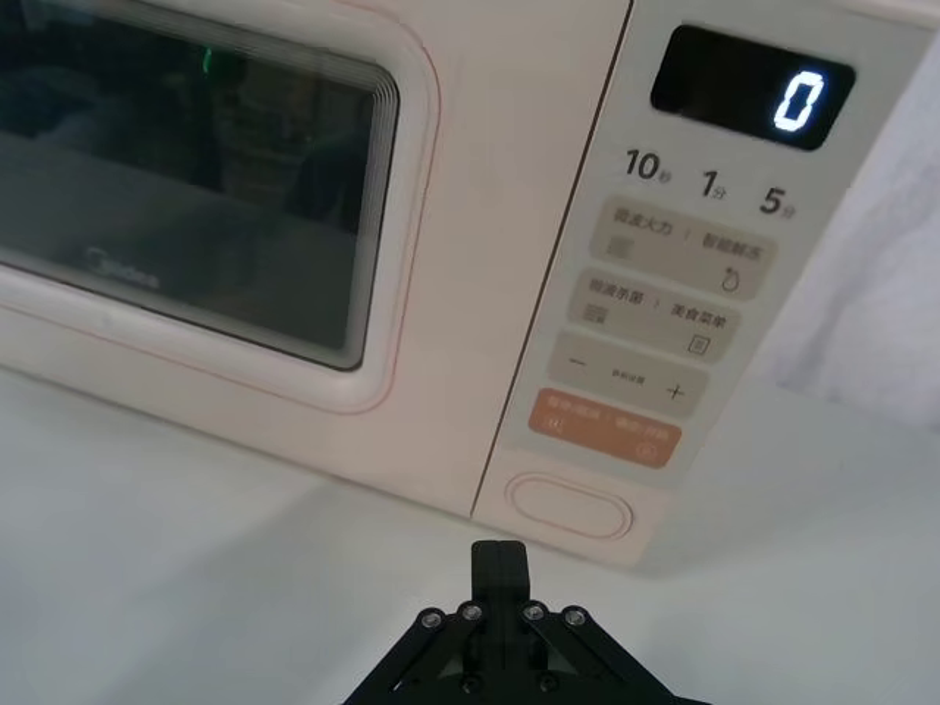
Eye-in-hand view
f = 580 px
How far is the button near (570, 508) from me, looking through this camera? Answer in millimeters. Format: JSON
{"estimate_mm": 258}

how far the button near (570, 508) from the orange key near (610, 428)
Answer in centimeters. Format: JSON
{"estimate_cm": 4.8}

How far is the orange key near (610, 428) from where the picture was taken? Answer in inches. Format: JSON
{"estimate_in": 9.2}

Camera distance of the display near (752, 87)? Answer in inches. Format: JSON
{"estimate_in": 6.5}

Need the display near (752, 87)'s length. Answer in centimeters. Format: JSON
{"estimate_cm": 5.2}

